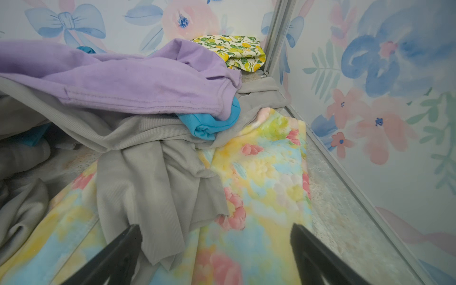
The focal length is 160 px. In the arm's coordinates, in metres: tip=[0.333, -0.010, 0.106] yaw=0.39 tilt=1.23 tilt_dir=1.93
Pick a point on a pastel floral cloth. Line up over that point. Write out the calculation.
Pastel floral cloth: pixel (238, 250)
Where the gripper would land: (207, 261)
Error right in the image: about 0.031 m
Error up in the image: about 0.009 m
Image right, in the arm's axes = (cos(yaw), sin(yaw)) = (cos(0.39), sin(0.39)) = (0.925, 0.380)
Image up, in the arm's axes = (-sin(yaw), cos(yaw)) = (-0.380, 0.925)
Move = error right * image right + error up * image up = 0.031 * (0.925, 0.380) + 0.009 * (-0.380, 0.925) = (0.025, 0.020) m
Goal = tip + move = (0.333, -0.010) + (0.025, 0.020) = (0.358, 0.010) m
Distance to move = sqrt(0.025^2 + 0.020^2) = 0.032 m
Lined up already (within 0.02 m)? 0.032 >= 0.02, so no
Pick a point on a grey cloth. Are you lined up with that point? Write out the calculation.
Grey cloth: pixel (159, 191)
Where the gripper would land: (207, 261)
Error right in the image: about -0.052 m
Error up in the image: about 0.050 m
Image right, in the arm's axes = (cos(yaw), sin(yaw)) = (cos(0.39), sin(0.39)) = (0.925, 0.380)
Image up, in the arm's axes = (-sin(yaw), cos(yaw)) = (-0.380, 0.925)
Move = error right * image right + error up * image up = -0.052 * (0.925, 0.380) + 0.050 * (-0.380, 0.925) = (-0.067, 0.026) m
Goal = tip + move = (0.333, -0.010) + (-0.067, 0.026) = (0.266, 0.016) m
Distance to move = sqrt((-0.067)^2 + 0.026^2) = 0.072 m
Lined up (within 0.02 m)? 0.072 >= 0.02, so no
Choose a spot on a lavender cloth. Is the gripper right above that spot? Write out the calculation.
Lavender cloth: pixel (182, 80)
Where the gripper would land: (207, 261)
Error right in the image: about -0.038 m
Error up in the image: about 0.152 m
Image right, in the arm's axes = (cos(yaw), sin(yaw)) = (cos(0.39), sin(0.39)) = (0.925, 0.380)
Image up, in the arm's axes = (-sin(yaw), cos(yaw)) = (-0.380, 0.925)
Move = error right * image right + error up * image up = -0.038 * (0.925, 0.380) + 0.152 * (-0.380, 0.925) = (-0.093, 0.126) m
Goal = tip + move = (0.333, -0.010) + (-0.093, 0.126) = (0.240, 0.116) m
Distance to move = sqrt((-0.093)^2 + 0.126^2) = 0.157 m
Lined up (within 0.02 m)? 0.157 >= 0.02, so no
